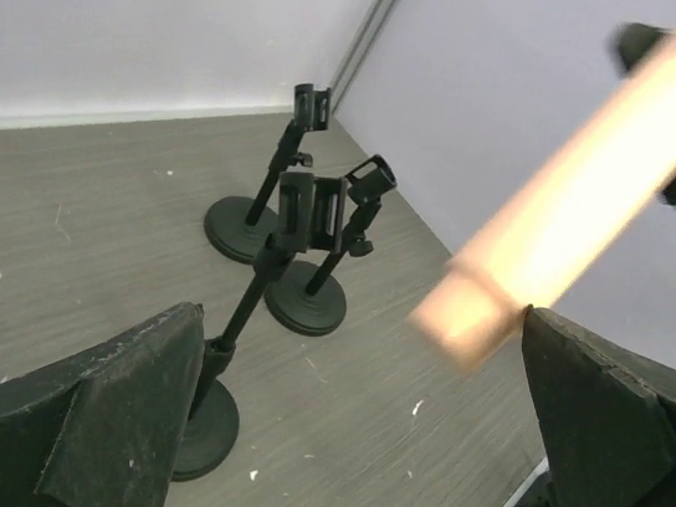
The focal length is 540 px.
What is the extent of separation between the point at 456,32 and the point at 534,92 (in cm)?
16.9

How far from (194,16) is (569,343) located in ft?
2.502

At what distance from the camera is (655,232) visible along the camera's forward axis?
0.720 metres

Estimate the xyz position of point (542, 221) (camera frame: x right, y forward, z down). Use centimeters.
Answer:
(6.1, 15.6, -0.9)

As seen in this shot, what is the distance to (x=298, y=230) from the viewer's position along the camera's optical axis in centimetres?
32.1

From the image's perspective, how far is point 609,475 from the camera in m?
0.093

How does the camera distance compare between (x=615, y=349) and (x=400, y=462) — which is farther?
(x=400, y=462)

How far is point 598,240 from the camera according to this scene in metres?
0.159

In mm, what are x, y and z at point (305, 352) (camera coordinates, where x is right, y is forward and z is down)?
(-39, 651, 119)

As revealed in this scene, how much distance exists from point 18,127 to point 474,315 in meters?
0.702

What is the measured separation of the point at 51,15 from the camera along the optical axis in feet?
2.084

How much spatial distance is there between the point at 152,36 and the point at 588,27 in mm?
596

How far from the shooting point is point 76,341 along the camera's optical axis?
53.9 cm

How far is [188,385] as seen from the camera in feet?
0.467

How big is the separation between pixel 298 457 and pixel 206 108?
570 millimetres

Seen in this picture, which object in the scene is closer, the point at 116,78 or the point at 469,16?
the point at 116,78

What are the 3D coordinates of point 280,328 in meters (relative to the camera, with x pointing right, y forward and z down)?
(-0.069, 0.659, 0.091)

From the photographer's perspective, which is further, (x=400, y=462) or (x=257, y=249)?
(x=257, y=249)

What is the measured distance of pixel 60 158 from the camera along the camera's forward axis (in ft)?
2.224

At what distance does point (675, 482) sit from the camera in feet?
0.238

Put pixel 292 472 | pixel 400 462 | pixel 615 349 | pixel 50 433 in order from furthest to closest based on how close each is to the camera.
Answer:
pixel 400 462
pixel 292 472
pixel 615 349
pixel 50 433

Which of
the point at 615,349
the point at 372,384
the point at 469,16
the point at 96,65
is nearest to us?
the point at 615,349

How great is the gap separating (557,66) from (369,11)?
354 mm
